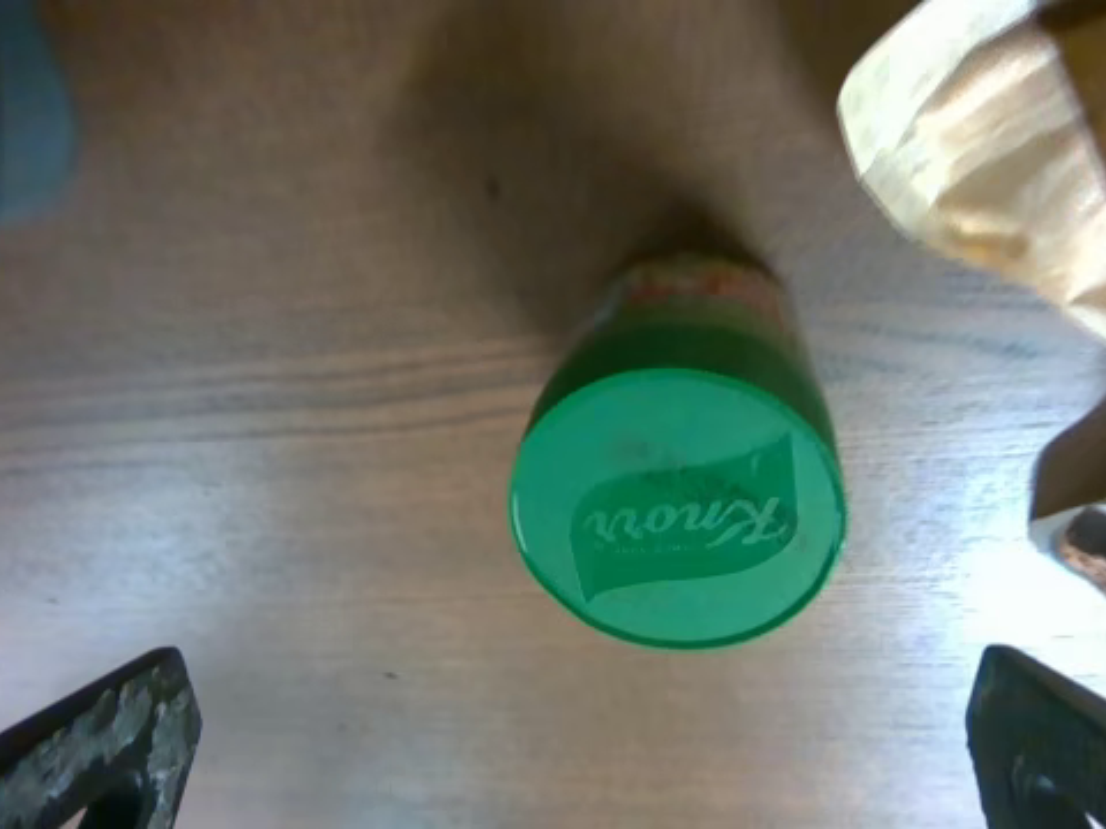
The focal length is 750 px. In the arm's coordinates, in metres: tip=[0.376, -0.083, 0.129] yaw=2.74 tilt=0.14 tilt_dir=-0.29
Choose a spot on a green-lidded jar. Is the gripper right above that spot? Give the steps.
Green-lidded jar: at (673, 498)
Where the gripper would land: (629, 477)
Error right in the picture ≈ 0.008 m
Error up in the picture ≈ -0.004 m
Picture right, in the arm's axes = (cos(yaw), sin(yaw)) = (cos(2.74), sin(2.74)) = (-0.920, 0.391)
Picture up, in the arm's axes = (-sin(yaw), cos(yaw)) = (-0.391, -0.920)
Move = error right · picture right + error up · picture up = 0.008 · (-0.920, 0.391) + (-0.004) · (-0.391, -0.920) = (-0.006, 0.007) m
Target = tip + move = (0.376, -0.083) + (-0.006, 0.007) = (0.370, -0.076) m
Distance to move = √((-0.006)² + 0.007²) = 0.009 m
Lined up (within 0.02 m)? 0.009 < 0.02, so yes
